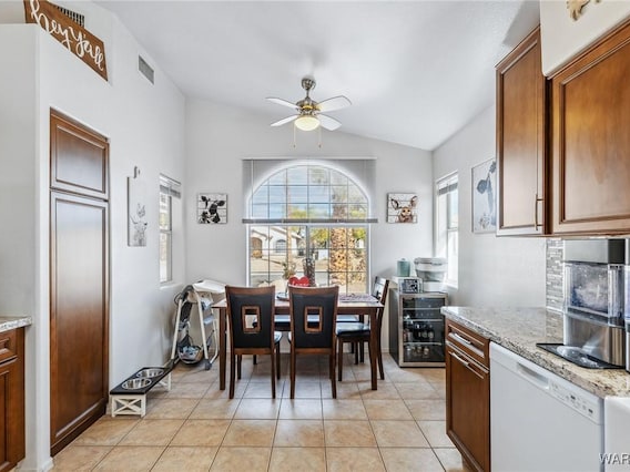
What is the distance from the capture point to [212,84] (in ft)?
13.9

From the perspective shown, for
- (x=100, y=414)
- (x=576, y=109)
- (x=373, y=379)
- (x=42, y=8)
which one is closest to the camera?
(x=576, y=109)

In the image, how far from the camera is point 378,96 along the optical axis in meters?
3.56

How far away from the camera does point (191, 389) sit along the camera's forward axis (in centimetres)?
347

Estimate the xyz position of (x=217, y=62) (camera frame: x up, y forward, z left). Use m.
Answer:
(1.70, 3.62, 0.95)

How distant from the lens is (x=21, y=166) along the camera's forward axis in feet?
7.08

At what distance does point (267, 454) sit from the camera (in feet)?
7.83

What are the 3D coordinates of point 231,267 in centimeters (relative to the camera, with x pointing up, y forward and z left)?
(-41, 479, 109)

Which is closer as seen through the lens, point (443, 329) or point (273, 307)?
point (273, 307)

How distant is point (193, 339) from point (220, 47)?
3.39 m

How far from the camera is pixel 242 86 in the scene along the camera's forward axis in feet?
13.4

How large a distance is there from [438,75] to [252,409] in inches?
121

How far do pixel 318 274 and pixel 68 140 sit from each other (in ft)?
10.5

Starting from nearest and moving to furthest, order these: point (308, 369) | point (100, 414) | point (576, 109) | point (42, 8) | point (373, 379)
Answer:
point (576, 109) < point (42, 8) < point (100, 414) < point (373, 379) < point (308, 369)

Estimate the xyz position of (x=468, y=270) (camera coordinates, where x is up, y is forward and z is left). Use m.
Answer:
(-0.35, 3.80, -1.55)

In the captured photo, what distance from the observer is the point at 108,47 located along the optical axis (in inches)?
120

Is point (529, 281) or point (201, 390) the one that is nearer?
point (529, 281)

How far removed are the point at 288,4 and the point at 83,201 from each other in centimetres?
198

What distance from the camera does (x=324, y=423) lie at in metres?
2.80

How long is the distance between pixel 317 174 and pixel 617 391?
4067mm

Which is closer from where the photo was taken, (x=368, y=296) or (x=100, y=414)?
(x=100, y=414)

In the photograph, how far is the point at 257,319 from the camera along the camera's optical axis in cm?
332

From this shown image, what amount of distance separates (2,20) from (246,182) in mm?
2762
